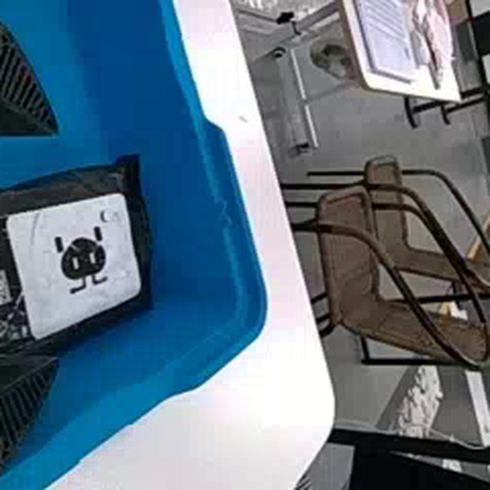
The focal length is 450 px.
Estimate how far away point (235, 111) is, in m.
0.405
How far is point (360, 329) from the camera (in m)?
1.253
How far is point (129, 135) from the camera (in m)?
0.264
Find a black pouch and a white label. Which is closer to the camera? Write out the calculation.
Black pouch: at (1, 270), depth ≈ 17.6 cm
White label: at (72, 243), depth ≈ 20.4 cm
Comparison: 17.6 < 20.4
Closer: black pouch
